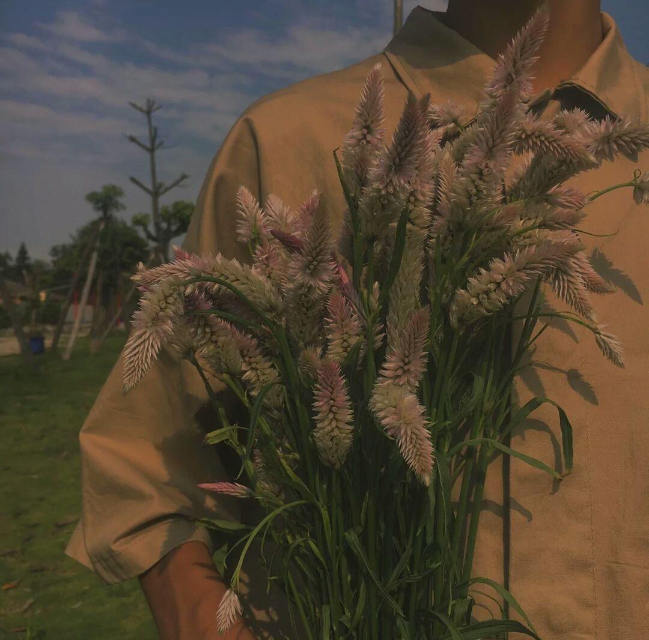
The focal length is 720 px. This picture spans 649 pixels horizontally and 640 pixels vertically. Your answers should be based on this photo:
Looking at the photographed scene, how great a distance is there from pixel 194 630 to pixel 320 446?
48 cm

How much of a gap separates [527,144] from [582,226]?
42cm

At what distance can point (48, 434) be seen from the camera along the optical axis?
8117mm

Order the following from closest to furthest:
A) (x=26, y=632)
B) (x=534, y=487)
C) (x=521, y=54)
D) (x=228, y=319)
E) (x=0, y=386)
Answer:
(x=521, y=54) < (x=228, y=319) < (x=534, y=487) < (x=26, y=632) < (x=0, y=386)

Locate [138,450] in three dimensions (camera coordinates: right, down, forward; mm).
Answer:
(-327, 230, 1261)

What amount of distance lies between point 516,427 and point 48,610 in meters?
4.08

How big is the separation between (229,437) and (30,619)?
3.93 metres

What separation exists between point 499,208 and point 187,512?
73 cm

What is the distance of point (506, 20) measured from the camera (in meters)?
1.32

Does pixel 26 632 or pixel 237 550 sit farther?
pixel 26 632

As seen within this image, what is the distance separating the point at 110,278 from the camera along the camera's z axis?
1128 inches

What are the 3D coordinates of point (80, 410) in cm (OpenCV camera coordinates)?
(-316, 118, 931)

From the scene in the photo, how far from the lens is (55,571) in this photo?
191 inches

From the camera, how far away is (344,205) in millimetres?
1216

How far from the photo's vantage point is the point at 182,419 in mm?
1241

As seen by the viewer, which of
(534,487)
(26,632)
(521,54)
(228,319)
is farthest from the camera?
(26,632)

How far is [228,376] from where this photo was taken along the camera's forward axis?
92 cm

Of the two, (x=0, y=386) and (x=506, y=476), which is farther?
(x=0, y=386)

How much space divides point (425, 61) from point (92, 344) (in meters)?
16.6

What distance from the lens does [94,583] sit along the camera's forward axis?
473 cm

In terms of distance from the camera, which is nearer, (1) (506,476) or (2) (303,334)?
(2) (303,334)

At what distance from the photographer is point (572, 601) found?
111cm

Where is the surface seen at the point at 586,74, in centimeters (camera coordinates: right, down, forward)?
(47, -44, 129)
